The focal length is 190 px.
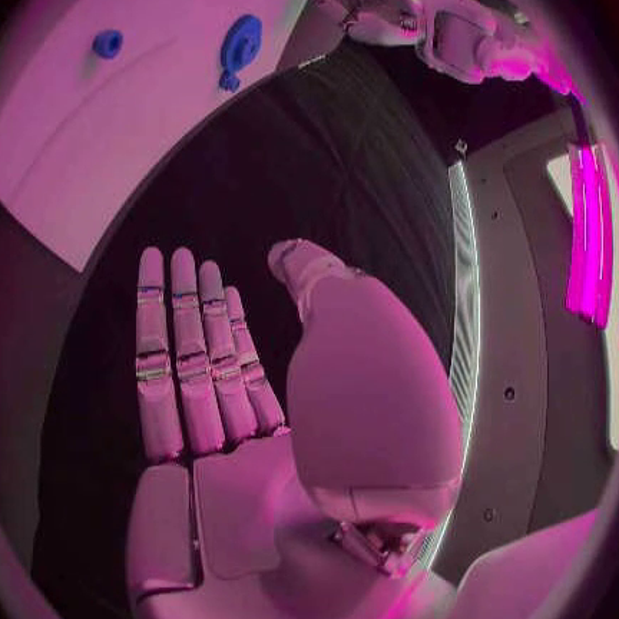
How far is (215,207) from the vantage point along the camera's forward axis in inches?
7.87

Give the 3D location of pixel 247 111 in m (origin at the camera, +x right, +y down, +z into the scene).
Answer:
(-0.089, -0.245, 0.228)

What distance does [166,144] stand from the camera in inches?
5.82

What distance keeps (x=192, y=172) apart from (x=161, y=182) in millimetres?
39

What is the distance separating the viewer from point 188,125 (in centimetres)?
16.1

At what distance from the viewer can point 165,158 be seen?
15.6 cm

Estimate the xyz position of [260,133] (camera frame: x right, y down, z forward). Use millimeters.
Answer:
(-69, -212, 239)

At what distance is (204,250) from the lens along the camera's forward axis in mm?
190

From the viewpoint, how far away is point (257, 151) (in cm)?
23.6

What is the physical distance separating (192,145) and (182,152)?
16mm

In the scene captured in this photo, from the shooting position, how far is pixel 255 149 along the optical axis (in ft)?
0.768

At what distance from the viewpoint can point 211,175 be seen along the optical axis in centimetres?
19.7

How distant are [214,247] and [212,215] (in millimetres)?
32

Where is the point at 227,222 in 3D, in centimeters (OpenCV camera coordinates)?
(-9.6, -8.4, 20.8)

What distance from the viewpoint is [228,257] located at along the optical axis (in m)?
0.209
